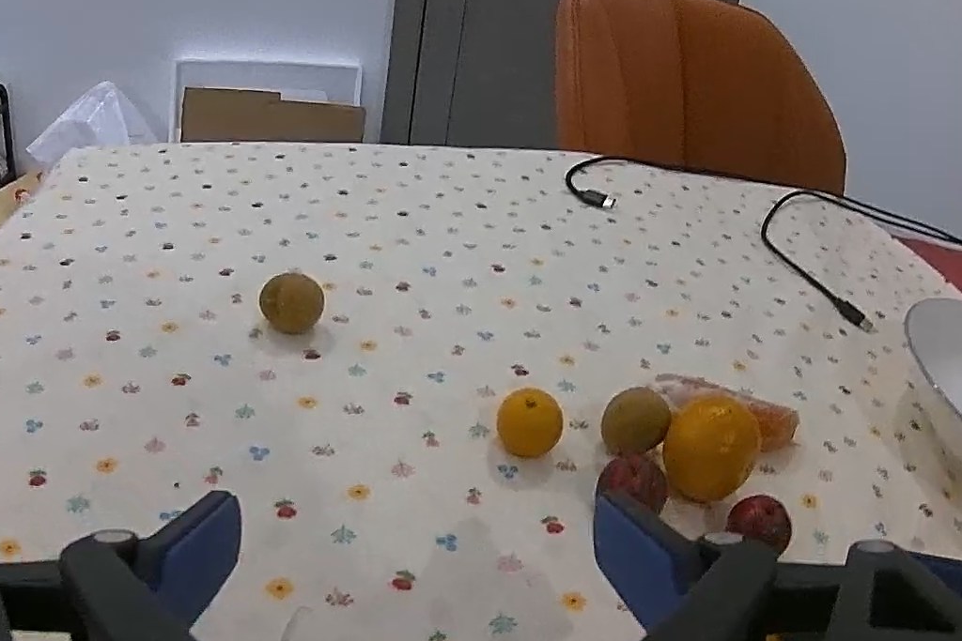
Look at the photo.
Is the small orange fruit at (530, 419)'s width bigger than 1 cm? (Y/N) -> Y
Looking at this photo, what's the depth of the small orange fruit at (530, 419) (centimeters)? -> 24.5
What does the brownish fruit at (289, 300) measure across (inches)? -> 1.0
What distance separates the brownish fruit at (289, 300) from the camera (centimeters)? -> 29.3
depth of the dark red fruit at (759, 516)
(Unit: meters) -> 0.211
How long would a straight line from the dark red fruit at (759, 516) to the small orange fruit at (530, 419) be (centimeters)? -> 8.9
